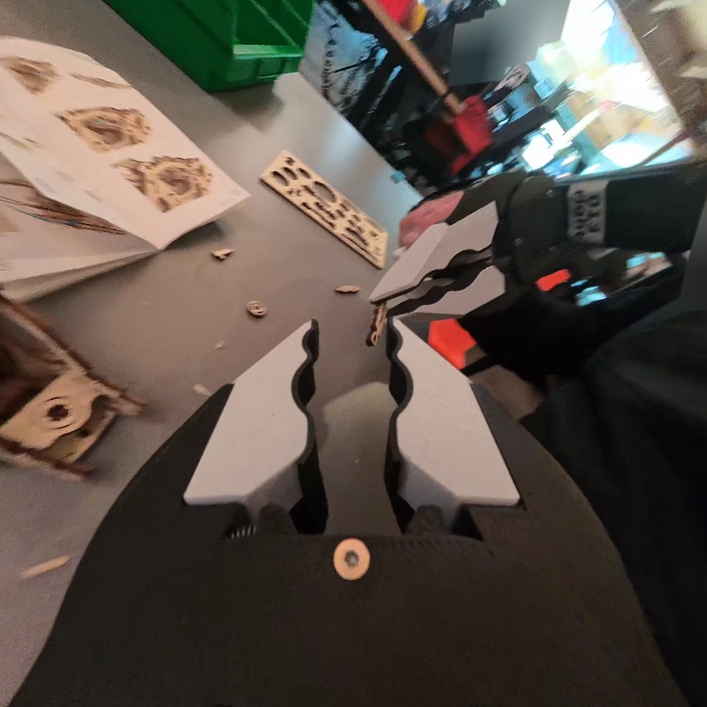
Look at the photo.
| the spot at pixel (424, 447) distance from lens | 2.9in |
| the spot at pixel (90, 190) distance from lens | 7.1in |
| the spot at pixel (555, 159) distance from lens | 178.5in |
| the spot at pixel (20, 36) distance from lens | 8.4in |
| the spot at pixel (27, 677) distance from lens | 1.6in |
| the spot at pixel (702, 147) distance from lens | 165.0in |
